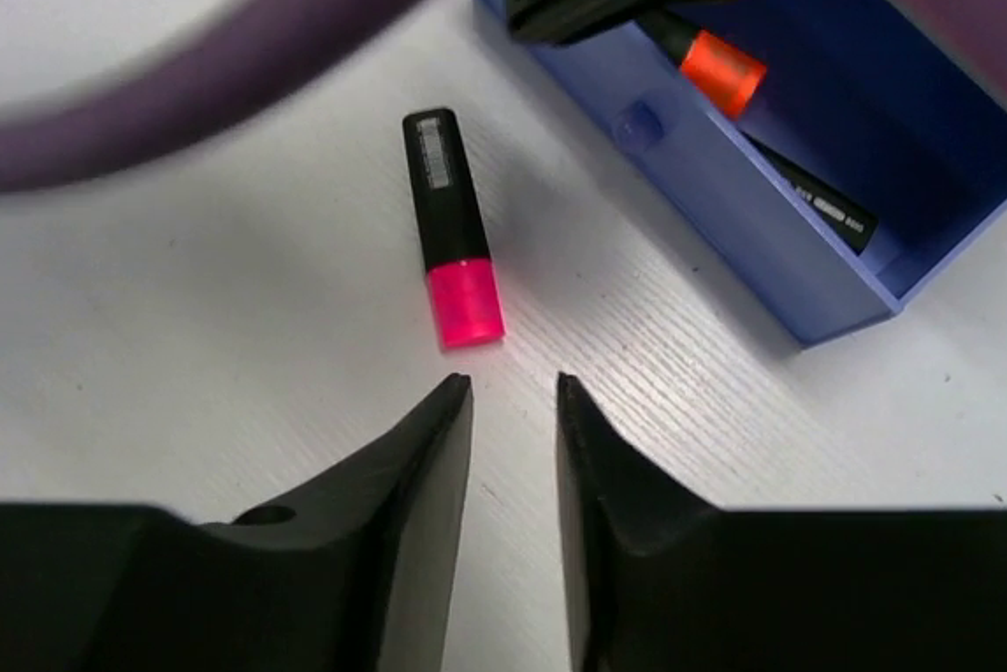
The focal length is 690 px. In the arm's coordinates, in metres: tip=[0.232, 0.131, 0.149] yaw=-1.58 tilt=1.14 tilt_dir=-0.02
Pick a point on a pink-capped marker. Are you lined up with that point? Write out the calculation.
Pink-capped marker: at (450, 252)
Spot straight below the gripper: (516, 439)
Error right in the picture ≈ -0.029 m
Error up in the picture ≈ 0.074 m
Picture right, in the arm's axes = (cos(yaw), sin(yaw)) = (cos(-1.58), sin(-1.58)) = (-0.009, -1.000)
Picture up, in the arm's axes = (-sin(yaw), cos(yaw)) = (1.000, -0.009)
Move = error right × picture right + error up × picture up = -0.029 × (-0.009, -1.000) + 0.074 × (1.000, -0.009) = (0.074, 0.028) m
New position = tip + move = (0.232, 0.131) + (0.074, 0.028) = (0.306, 0.159) m
Distance to move = √(0.074² + 0.028²) = 0.079 m
Lined up (within 0.02 m)? 0.079 ≥ 0.02, so no
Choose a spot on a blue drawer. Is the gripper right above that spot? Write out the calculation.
Blue drawer: at (735, 219)
Spot straight below the gripper: (516, 439)
Error right in the picture ≈ 0.082 m
Error up in the picture ≈ 0.082 m
Picture right, in the arm's axes = (cos(yaw), sin(yaw)) = (cos(-1.58), sin(-1.58)) = (-0.009, -1.000)
Picture up, in the arm's axes = (-sin(yaw), cos(yaw)) = (1.000, -0.009)
Move = error right × picture right + error up × picture up = 0.082 × (-0.009, -1.000) + 0.082 × (1.000, -0.009) = (0.081, -0.083) m
New position = tip + move = (0.232, 0.131) + (0.081, -0.083) = (0.313, 0.048) m
Distance to move = √(0.081² + (-0.083)²) = 0.116 m
Lined up (within 0.02 m)? 0.116 ≥ 0.02, so no
